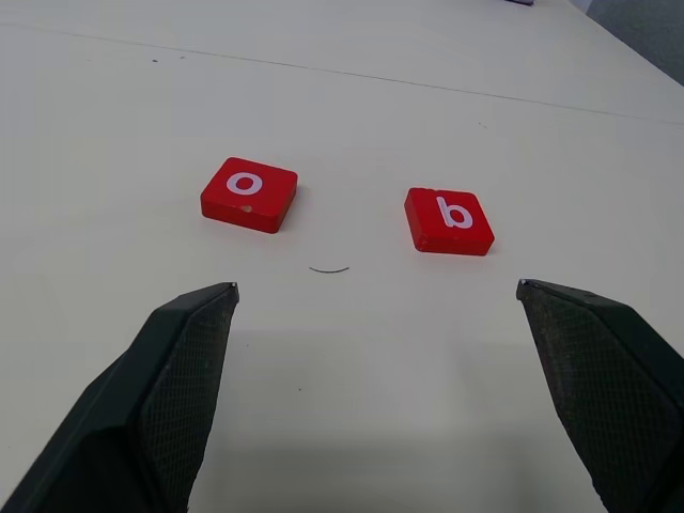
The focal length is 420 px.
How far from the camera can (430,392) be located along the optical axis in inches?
5.47

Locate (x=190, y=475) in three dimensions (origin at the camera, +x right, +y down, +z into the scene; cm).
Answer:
(-2.5, 3.8, 7.2)

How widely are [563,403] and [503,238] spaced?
13.0 centimetres

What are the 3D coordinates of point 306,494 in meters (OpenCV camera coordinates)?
(-0.008, 0.062, 0.109)

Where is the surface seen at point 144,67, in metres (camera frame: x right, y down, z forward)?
(-0.122, -0.120, 0.266)

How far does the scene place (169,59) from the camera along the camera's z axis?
27.8cm

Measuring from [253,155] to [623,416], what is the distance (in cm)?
19.1

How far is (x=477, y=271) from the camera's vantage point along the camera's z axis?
18.6 centimetres

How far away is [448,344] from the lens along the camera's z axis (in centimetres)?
15.5

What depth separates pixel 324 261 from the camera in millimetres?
177

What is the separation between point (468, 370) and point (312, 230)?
8.7 cm

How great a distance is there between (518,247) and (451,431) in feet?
0.349

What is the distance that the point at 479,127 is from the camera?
0.914 feet

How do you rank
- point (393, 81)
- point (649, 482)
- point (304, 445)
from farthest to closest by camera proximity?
point (393, 81)
point (304, 445)
point (649, 482)

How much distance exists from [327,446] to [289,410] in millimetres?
15

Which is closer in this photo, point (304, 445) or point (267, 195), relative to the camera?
point (304, 445)

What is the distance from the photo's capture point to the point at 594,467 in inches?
2.91

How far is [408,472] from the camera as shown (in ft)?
0.397

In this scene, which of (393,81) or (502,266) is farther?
(393,81)

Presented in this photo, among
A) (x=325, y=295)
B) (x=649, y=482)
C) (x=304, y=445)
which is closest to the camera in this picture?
(x=649, y=482)

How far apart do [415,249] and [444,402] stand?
0.239 ft

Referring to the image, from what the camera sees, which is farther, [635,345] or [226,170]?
[226,170]

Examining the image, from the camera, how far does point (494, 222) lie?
211 mm
